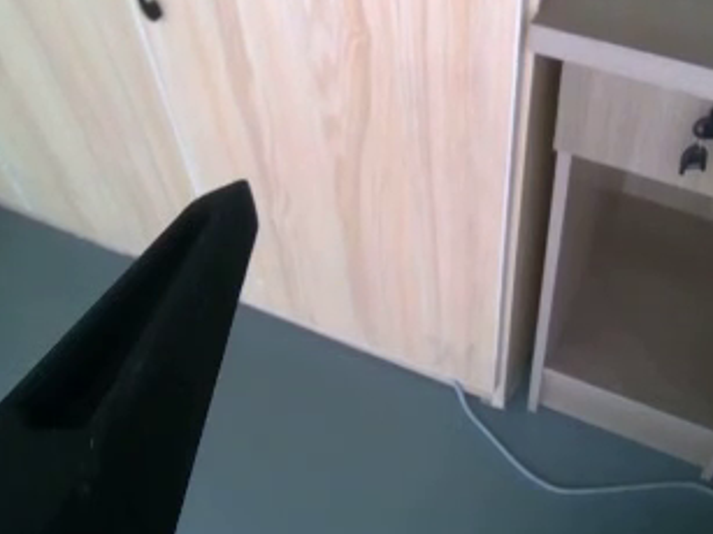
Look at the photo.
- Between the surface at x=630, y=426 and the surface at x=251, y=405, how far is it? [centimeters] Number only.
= 49.5
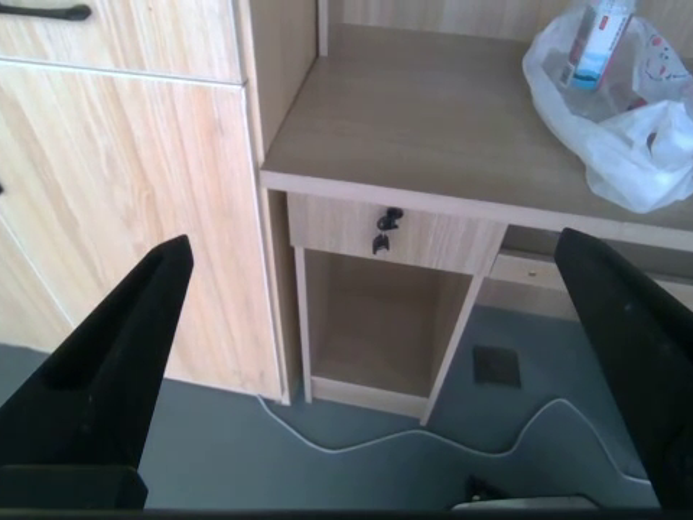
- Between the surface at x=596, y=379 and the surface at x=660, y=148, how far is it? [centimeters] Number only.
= 72.7
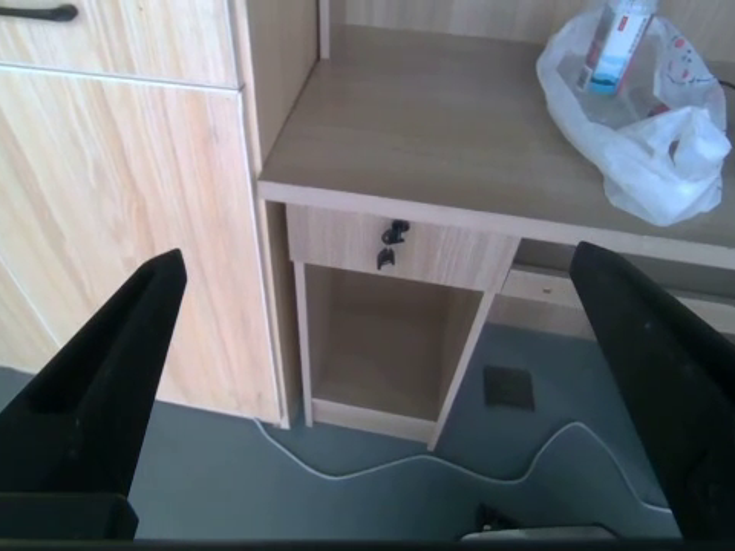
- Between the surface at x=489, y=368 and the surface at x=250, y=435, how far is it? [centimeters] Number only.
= 50.8
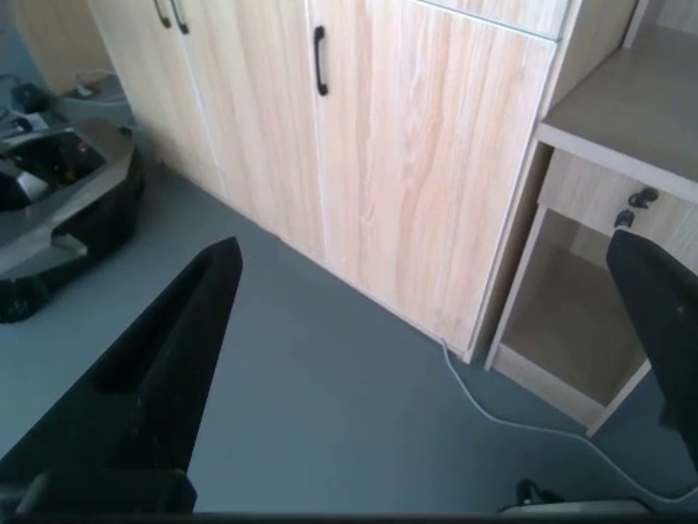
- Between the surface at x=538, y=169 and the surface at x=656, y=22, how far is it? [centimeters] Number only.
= 37.8
